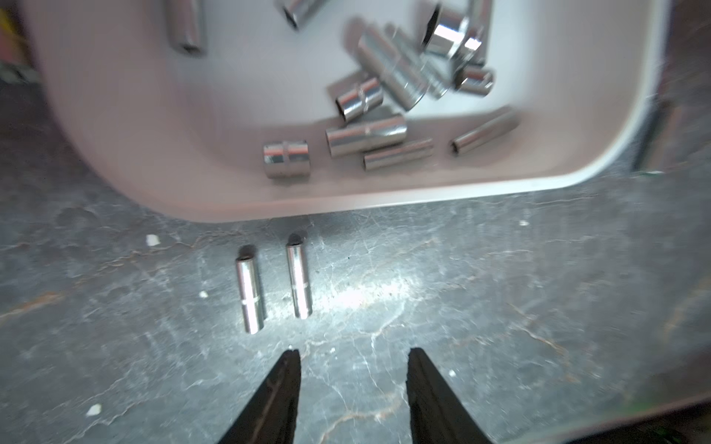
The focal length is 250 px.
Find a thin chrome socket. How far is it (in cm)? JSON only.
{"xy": [366, 136], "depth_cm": 14.7}
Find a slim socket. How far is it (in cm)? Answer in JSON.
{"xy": [416, 150], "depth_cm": 15.8}
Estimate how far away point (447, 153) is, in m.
0.166
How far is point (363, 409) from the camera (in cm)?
19.6
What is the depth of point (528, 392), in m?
0.220
